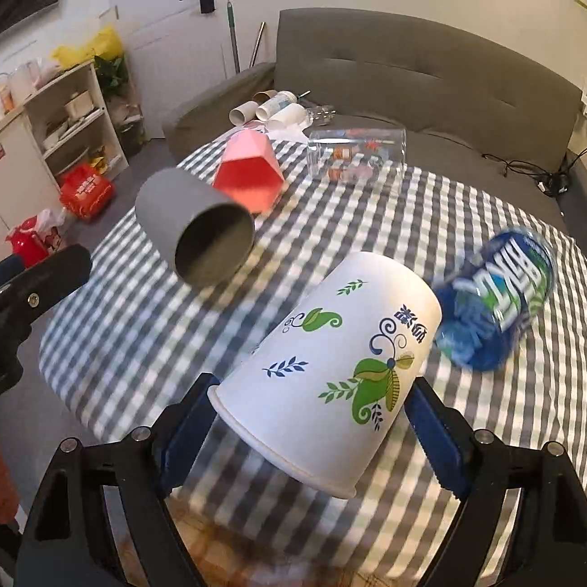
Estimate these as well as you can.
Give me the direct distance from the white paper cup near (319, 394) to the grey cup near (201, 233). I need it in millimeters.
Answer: around 197 millimeters
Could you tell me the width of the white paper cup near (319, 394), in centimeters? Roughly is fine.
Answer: around 5 centimeters
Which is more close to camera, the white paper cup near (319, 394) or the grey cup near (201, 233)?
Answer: the white paper cup
